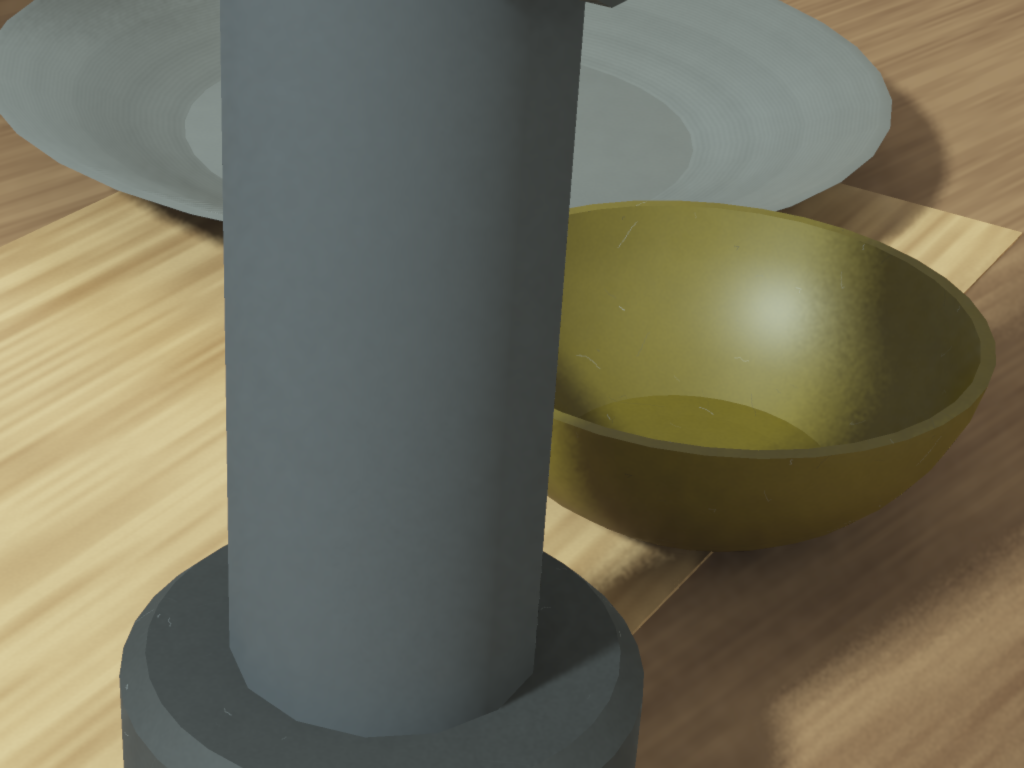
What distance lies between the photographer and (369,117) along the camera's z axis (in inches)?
9.45

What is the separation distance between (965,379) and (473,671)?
15.3 cm

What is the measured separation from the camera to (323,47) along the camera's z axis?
0.779 feet

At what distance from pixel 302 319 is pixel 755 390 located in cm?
20.3

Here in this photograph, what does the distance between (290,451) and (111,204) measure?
27.6 centimetres

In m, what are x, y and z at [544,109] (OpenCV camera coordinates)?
(0.004, -0.034, 0.249)

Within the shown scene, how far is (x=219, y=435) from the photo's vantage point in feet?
1.395

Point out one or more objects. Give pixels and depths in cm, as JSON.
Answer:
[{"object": "bowl", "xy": [750, 374], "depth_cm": 44.4}]

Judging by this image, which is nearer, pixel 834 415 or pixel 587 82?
pixel 834 415

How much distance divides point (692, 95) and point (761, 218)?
16.7 centimetres

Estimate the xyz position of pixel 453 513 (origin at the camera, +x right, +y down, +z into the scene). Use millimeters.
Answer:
(-8, 18, 270)

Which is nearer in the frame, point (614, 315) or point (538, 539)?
point (538, 539)

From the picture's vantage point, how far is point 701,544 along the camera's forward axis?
37.7 cm

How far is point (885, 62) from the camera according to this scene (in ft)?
2.176

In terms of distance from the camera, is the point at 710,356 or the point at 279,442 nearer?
the point at 279,442

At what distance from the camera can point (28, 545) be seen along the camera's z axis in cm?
38.5

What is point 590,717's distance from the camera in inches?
11.52

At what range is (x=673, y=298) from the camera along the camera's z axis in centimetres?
44.9
